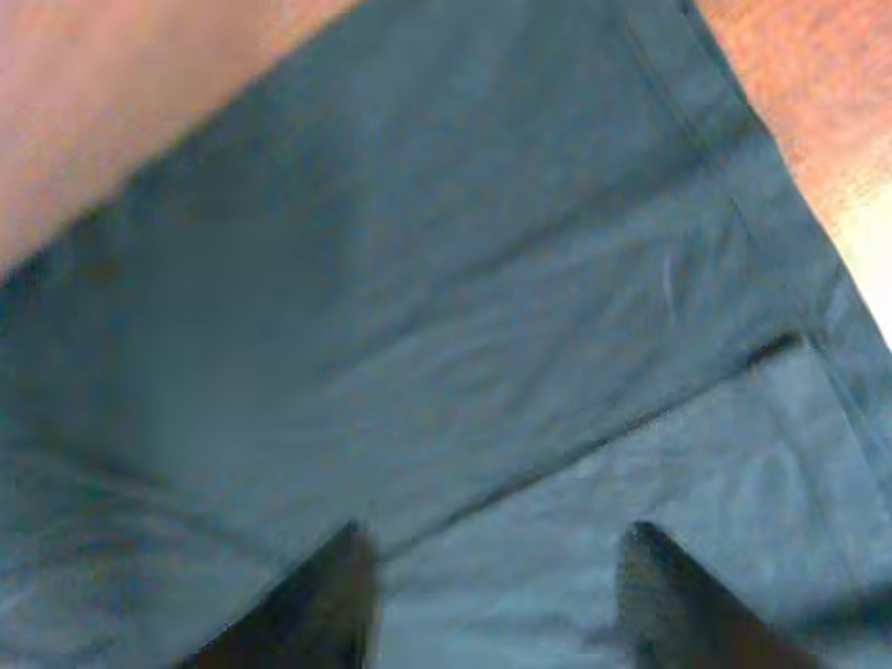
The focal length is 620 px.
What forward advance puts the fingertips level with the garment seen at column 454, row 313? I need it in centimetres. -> 20.5 centimetres
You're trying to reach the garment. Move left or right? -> left
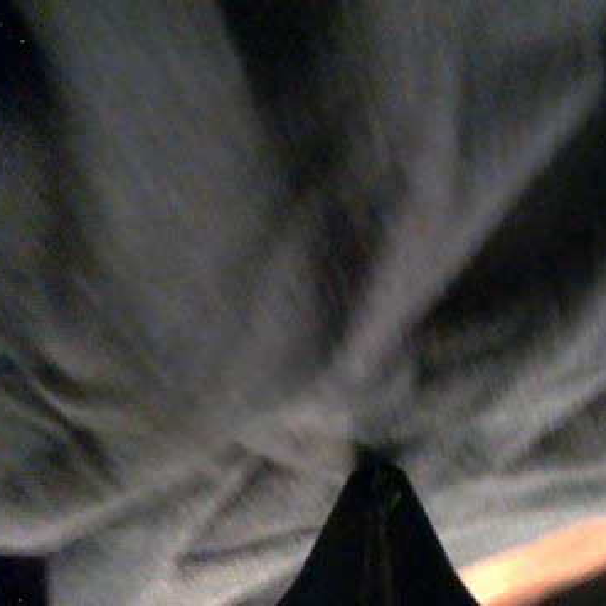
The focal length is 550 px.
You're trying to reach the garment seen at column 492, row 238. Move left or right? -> right
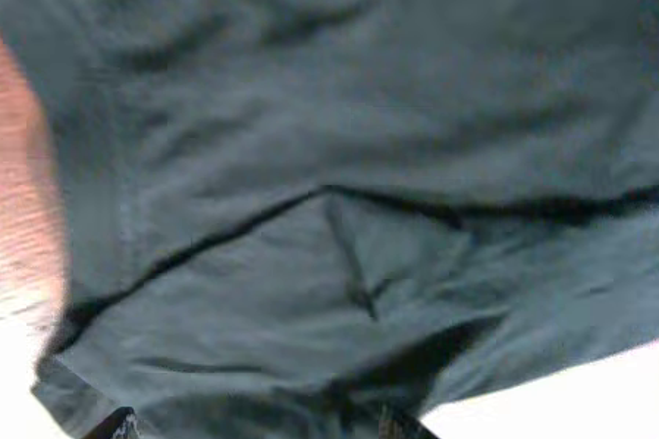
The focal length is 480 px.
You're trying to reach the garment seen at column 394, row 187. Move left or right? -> right
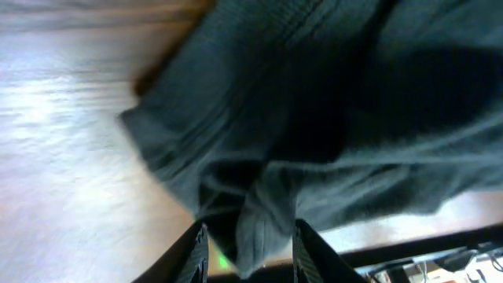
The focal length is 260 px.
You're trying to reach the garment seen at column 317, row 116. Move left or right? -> right
